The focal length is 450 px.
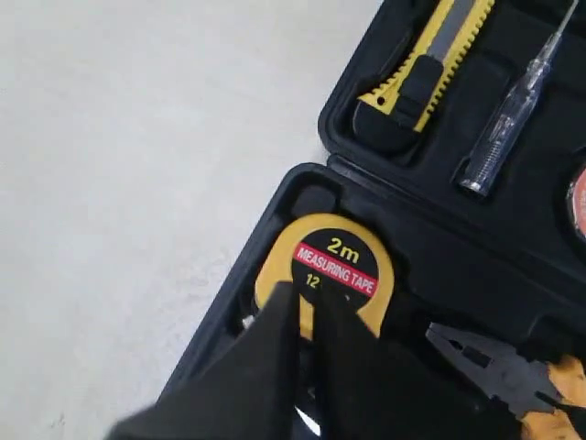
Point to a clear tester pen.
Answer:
(508,120)

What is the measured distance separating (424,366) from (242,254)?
99 mm

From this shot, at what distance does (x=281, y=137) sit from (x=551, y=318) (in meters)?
0.158

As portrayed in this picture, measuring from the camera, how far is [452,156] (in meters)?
0.218

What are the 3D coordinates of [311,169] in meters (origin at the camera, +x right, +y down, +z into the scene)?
(0.010, -0.016, 0.223)

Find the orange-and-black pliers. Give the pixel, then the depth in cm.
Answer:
(494,362), 20.6 cm

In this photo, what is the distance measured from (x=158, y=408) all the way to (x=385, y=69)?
205 millimetres

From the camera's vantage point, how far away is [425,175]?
0.711 feet

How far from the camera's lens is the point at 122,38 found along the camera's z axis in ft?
0.906

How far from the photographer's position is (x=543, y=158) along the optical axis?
21.9cm

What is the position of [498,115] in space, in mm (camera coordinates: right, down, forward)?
(99, -41, 218)

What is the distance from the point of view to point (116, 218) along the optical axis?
0.262 metres

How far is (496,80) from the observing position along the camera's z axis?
22.7 centimetres

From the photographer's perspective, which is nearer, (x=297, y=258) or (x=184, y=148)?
(x=297, y=258)

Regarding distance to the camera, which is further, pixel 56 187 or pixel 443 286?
pixel 56 187

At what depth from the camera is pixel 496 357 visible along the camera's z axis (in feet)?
0.677

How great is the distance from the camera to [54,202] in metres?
0.269

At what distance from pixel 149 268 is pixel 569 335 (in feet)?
0.692

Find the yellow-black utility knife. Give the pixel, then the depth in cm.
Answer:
[426,69], 22.4 cm

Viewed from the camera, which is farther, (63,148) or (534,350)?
(63,148)
